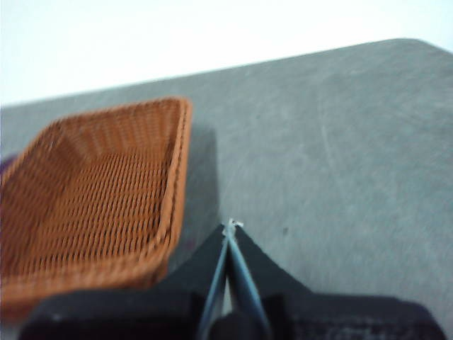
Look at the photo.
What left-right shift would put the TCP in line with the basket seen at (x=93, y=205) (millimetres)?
About 153 millimetres left.
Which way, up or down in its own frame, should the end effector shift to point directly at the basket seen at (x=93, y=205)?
It's down in the gripper's frame.
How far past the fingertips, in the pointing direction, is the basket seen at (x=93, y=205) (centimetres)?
Approx. 20.9 centimetres.
